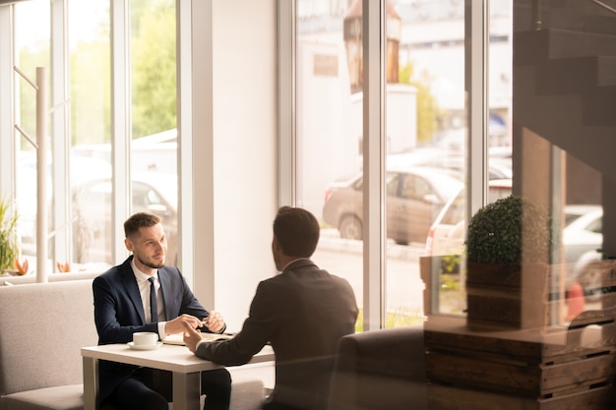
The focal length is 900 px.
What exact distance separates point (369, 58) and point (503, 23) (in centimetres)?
81

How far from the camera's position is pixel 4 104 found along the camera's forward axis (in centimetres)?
798

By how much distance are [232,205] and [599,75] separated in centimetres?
202

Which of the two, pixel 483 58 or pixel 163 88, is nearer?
pixel 483 58

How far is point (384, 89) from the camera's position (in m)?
3.93

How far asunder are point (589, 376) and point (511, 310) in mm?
354

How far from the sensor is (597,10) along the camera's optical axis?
10.1 feet

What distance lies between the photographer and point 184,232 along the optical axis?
5746 mm

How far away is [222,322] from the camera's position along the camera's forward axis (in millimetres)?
4055

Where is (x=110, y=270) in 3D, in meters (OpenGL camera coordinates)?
(-0.91, -0.30, -4.15)

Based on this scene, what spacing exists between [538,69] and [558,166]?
37cm

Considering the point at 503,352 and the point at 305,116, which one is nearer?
the point at 503,352

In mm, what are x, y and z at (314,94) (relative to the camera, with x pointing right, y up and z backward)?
(30, 516, -4207)

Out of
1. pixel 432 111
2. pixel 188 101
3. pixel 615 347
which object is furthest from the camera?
pixel 188 101

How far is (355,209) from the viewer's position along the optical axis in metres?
4.00

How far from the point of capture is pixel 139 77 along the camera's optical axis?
6.74 metres

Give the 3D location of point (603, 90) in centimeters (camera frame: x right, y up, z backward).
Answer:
(102, 39, -309)

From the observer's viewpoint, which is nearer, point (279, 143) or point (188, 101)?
point (279, 143)

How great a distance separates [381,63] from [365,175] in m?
0.50

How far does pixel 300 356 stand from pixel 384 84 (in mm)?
1228

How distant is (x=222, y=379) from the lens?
12.9ft

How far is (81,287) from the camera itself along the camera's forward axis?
462 cm

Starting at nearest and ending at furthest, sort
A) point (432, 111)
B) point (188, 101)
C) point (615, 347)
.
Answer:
point (615, 347) < point (432, 111) < point (188, 101)
